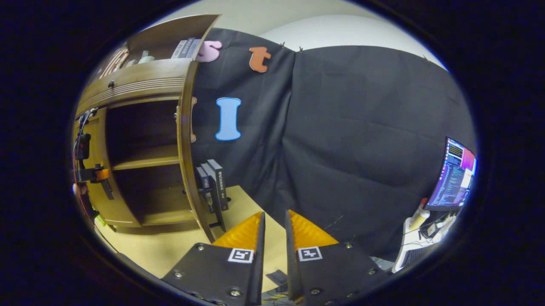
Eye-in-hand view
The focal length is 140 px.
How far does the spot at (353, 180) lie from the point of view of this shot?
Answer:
about 0.631 m
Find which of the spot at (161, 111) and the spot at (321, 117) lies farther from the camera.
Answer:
the spot at (321, 117)
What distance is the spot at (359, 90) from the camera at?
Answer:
about 0.516 m
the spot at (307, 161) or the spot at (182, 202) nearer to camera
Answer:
the spot at (182, 202)
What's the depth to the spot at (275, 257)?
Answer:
about 0.377 m
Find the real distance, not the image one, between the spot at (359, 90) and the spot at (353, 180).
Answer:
about 0.538 m
